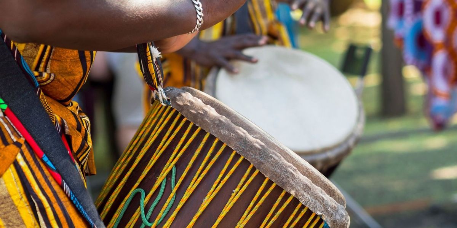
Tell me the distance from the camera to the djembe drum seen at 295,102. 1.7 m
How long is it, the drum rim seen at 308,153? 0.3 m
